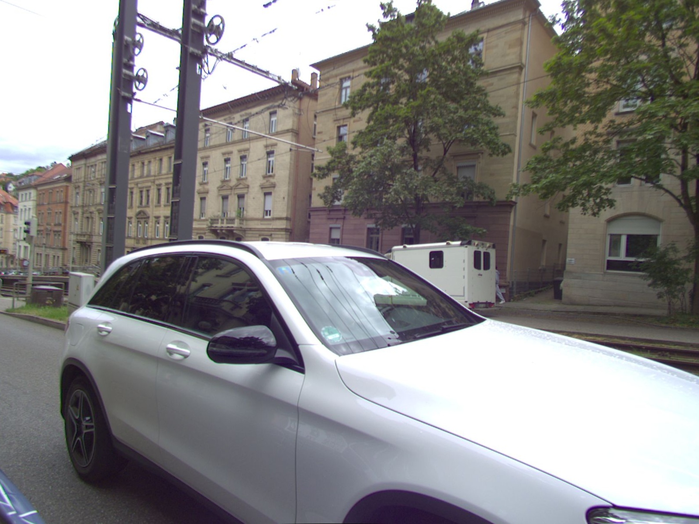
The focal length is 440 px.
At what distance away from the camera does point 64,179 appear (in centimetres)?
7190

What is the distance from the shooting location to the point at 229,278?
11.0 feet

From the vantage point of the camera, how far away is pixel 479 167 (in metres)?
23.8

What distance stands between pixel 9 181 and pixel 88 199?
1937 inches

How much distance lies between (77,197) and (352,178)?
5747cm

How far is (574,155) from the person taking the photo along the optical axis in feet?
48.6

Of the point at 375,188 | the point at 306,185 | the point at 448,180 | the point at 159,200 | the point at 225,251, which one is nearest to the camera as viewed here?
the point at 225,251

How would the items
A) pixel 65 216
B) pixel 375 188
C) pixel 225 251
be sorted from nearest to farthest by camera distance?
pixel 225 251, pixel 375 188, pixel 65 216

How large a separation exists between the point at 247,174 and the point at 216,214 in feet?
17.9

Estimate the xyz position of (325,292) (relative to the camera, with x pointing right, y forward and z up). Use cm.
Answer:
(-21, 363, -25)

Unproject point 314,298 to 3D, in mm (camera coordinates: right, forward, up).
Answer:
(-291, 3577, -291)

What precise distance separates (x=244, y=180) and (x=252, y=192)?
5.55 ft

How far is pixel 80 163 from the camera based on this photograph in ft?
206

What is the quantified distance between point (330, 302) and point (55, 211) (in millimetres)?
81693

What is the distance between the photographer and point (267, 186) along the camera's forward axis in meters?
35.1

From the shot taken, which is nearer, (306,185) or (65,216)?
(306,185)

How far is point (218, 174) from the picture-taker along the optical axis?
131 ft

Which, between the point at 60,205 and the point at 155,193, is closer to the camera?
the point at 155,193

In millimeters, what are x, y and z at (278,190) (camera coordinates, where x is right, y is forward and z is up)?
(-5702, 34445, 5512)

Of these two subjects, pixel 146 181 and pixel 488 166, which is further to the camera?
pixel 146 181

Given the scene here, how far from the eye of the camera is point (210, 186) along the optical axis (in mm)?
40708

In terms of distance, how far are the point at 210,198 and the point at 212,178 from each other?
188cm

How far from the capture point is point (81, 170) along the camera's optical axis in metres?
62.7
